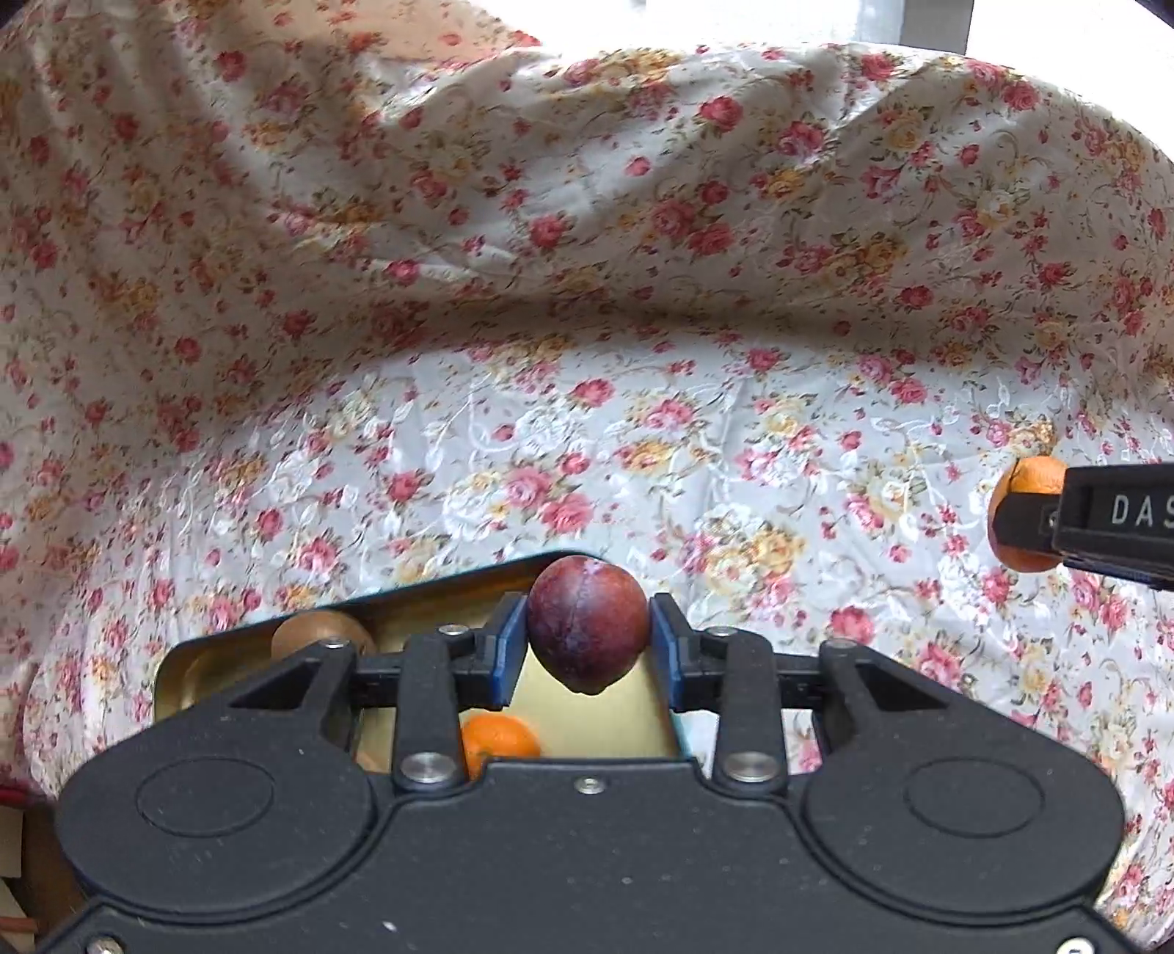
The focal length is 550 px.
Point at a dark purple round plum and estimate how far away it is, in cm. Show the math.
Location: (585, 607)
Edges: (540, 574), (632, 666)
Size in pixels = √((632 − 540)² + (666 − 574)²) = 130 px
Actual size ≈ 3.5 cm
Depth = focal length × actual size / size in pixels = 550 × 3.5 / 130 = 14.8 cm
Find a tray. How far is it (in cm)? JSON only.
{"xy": [625, 720], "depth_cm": 25.5}
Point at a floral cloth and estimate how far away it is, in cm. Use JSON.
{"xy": [368, 296], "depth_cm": 38.8}
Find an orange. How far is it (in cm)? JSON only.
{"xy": [1033, 475], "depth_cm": 15.1}
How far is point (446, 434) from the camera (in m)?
0.358
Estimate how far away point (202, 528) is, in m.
0.344
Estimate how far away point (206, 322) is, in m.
0.373
